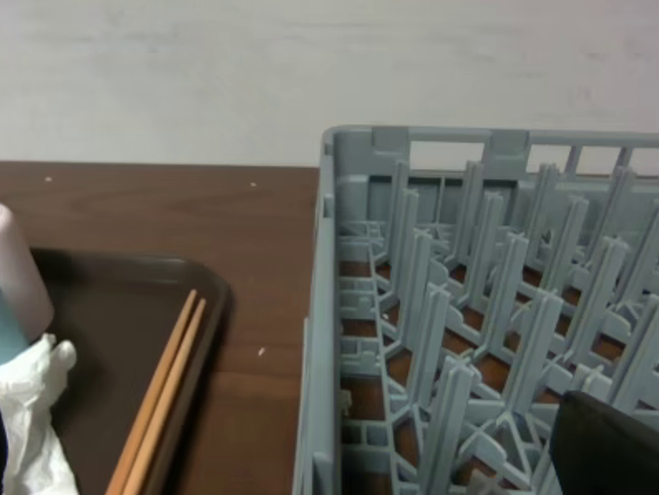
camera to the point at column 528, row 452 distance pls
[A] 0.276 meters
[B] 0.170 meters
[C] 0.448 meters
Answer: [A]
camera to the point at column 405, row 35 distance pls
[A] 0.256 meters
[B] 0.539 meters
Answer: [B]
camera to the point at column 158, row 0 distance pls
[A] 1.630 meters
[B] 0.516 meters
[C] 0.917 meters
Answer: [B]
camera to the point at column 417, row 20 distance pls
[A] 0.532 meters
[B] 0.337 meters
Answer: [A]
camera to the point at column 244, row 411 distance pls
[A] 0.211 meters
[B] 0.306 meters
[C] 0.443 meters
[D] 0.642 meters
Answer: [B]
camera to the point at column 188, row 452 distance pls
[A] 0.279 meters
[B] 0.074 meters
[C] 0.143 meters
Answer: [A]
